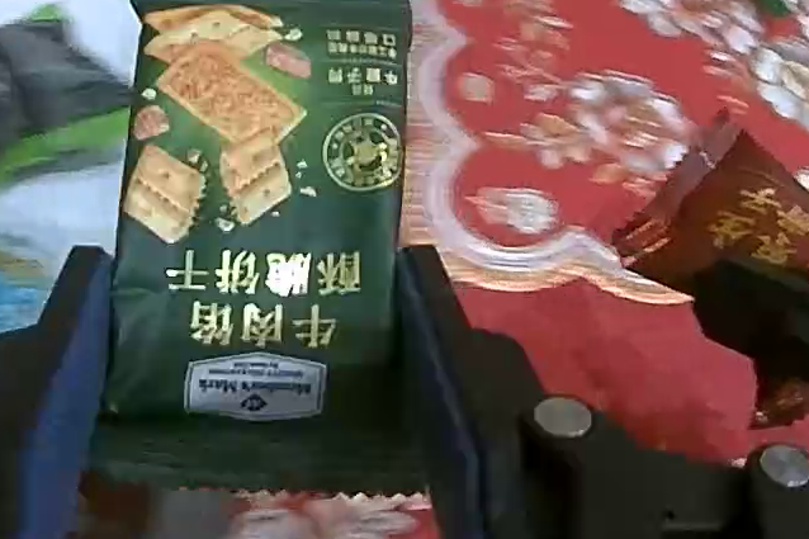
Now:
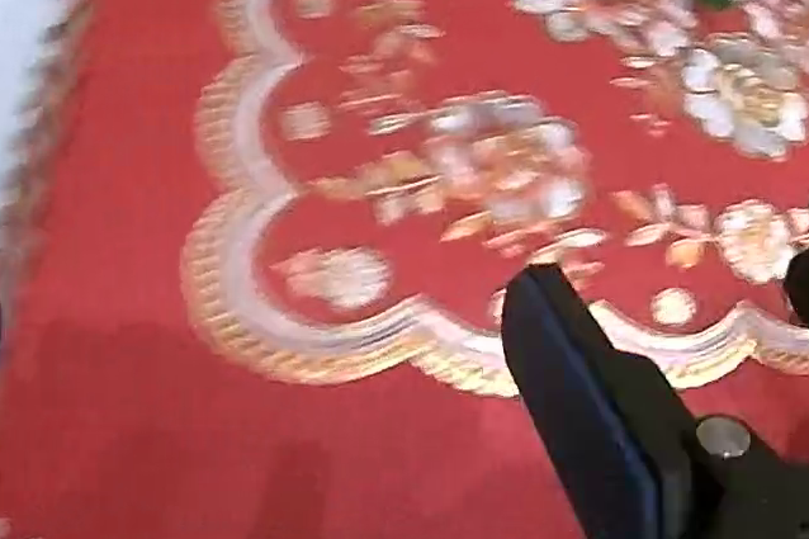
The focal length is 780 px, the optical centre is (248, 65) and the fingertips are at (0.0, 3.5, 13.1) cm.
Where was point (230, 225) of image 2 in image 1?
[426, 165]
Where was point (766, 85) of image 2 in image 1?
out of view
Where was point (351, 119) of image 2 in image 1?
[510, 87]
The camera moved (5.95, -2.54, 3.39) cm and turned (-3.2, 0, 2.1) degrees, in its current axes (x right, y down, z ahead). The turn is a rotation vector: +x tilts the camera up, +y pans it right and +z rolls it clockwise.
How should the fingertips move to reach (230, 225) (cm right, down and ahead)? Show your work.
Match in image 1: (426, 165)
Lens distortion: small
Without the rotation = (426, 165) rotated by (3.2, 0, -2.1) degrees = (428, 114)
Disparity in x = 428 - 230 = 198 px
Pixels from centre = 428 - 248 = 180 px
Depth = (focal length * move right - pixels from centre * move ahead) / disparity = (780 * 5.95 - 180 * 3.39) / 198 = (4641 - 610.2) / 198 = 4030.8 / 198 = 20.4 cm
Right of the camera = (x - centre x) * depth / focal length = (230 - 248) * 20.4 / 780 = -0.5 cm
Down from the camera = (y - centre y) * depth / focal length = (225 - 65) * 20.4 / 780 = 4.2 cm
From the fingertips = (right, down, depth) - fingertips = (-0.5, 4.2, 20.4) - (0.0, 3.5, 13.1) = (-0.5, 0.7, 7.3) cm
Would closing now pinch that exact spot? no
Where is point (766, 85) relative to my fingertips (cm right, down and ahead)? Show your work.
Match in image 1: out of view, so can't triangulate
Depth by eye ~ 24.0 cm
Right of the camera ~ 19.0 cm
Down from the camera ~ 0.7 cm
From the fingertips = (right, down, depth) - fingertips = (19.0, 0.7, 24.0) - (0.0, 3.5, 13.1) = (19.0, -2.8, 10.9) cm
Would closing now pinch that exact spot? no
